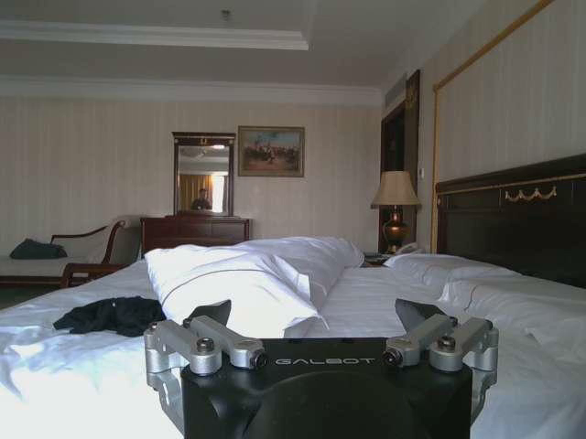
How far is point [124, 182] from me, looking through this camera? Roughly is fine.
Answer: Around 4.2 m.
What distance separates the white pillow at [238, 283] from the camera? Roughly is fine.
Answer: Around 0.9 m.
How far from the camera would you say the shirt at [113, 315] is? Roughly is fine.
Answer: Around 1.0 m.
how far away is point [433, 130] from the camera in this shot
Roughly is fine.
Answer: Around 2.9 m.
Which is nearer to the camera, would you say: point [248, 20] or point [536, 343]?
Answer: Point [536, 343].
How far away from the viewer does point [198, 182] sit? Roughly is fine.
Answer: Around 4.2 m.
